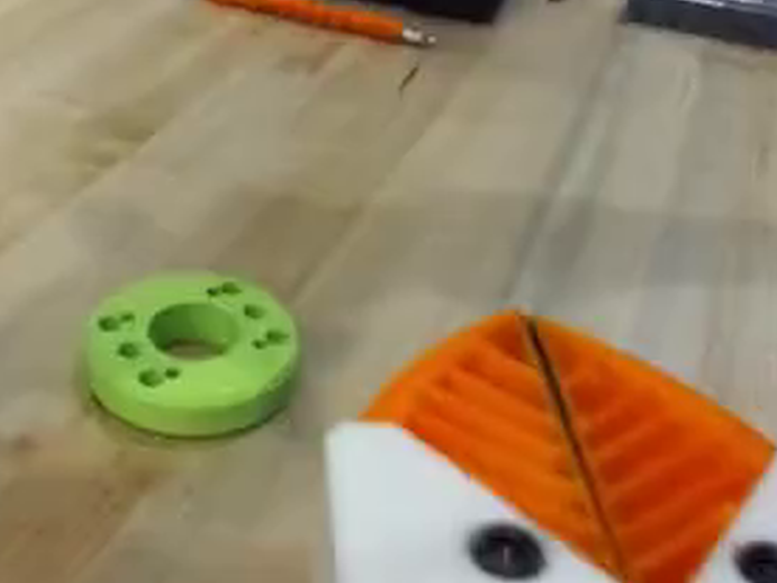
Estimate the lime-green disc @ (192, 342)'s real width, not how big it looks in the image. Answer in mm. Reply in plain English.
Width-wise, the lime-green disc @ (192, 342) comes in at 85 mm.
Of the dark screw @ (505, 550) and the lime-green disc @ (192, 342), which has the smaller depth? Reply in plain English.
Between the lime-green disc @ (192, 342) and the dark screw @ (505, 550), the nearer to the camera turns out to be the dark screw.
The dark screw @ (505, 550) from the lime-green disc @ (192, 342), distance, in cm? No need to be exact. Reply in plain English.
Going straight from the dark screw @ (505, 550) to the lime-green disc @ (192, 342) covers 33 cm.
